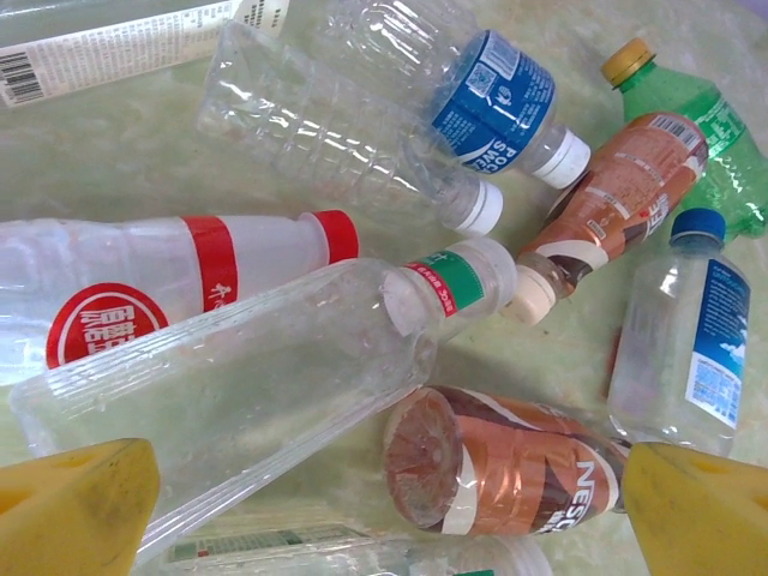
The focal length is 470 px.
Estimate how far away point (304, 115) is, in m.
0.195
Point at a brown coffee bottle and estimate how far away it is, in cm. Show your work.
Location: (505, 462)
Endpoints: (491, 534), (512, 401)
Size in pixels = sqrt((512 - 491)**2 + (534 - 401)**2) = 135 px
Real size ~ 5.3 cm
Depth = focal length * real size / size in pixels = 470 * 5.3 / 135 = 18.5 cm
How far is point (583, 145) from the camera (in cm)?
26.6
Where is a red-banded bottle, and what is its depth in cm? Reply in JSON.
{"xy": [179, 281], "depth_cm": 16.5}
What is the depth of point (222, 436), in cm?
13.7
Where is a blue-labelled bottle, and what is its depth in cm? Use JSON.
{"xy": [492, 96], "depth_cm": 23.1}
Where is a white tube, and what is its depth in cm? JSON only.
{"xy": [109, 48], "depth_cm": 18.6}
